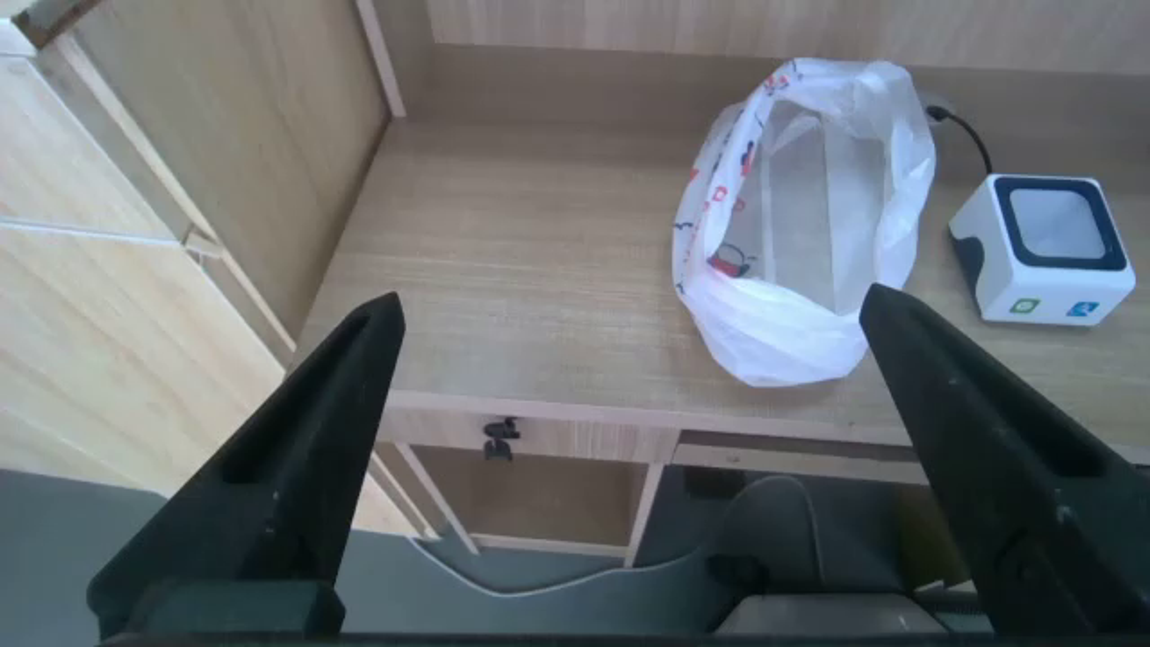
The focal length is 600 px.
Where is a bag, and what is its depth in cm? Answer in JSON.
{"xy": [813, 171], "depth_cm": 59.4}
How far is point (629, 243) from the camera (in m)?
0.553
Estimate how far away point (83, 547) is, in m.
1.143
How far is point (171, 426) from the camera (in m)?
0.720
